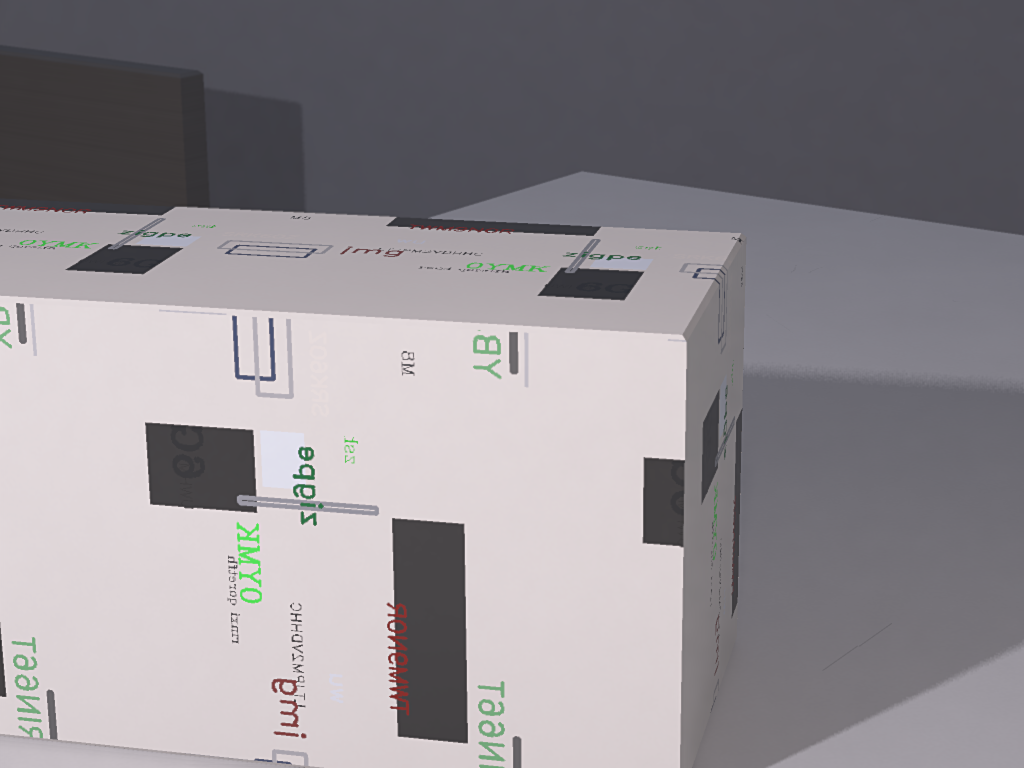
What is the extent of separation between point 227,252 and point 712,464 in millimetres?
88

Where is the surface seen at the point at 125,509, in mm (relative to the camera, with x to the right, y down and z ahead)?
(-61, 20, 352)

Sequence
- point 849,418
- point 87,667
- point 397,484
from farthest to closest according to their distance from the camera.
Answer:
point 849,418 → point 87,667 → point 397,484

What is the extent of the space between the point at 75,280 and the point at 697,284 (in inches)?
3.90

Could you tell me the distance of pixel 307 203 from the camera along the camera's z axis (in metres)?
3.19

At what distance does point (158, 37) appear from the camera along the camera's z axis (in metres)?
3.14

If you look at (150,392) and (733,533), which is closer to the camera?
(150,392)

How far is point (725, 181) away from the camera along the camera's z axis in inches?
121.98

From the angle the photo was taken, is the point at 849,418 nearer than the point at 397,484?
No

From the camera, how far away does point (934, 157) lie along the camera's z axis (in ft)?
10.01

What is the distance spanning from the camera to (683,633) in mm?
337

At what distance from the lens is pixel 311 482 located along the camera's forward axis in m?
0.34

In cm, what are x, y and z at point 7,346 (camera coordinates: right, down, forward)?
(-7.9, -0.6, 34.8)

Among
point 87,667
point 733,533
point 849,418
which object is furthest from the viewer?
point 849,418

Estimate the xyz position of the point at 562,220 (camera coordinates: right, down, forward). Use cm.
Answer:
(1.6, -5.3, 72.2)

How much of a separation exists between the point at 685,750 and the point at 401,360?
0.08 metres

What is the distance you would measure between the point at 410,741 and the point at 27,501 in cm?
7.2

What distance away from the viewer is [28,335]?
34.7cm

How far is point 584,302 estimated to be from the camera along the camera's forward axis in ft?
1.11

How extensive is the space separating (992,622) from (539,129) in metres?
2.73

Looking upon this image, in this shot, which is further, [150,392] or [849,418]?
[849,418]

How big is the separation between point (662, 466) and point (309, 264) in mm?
73

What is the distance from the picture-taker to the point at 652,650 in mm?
338
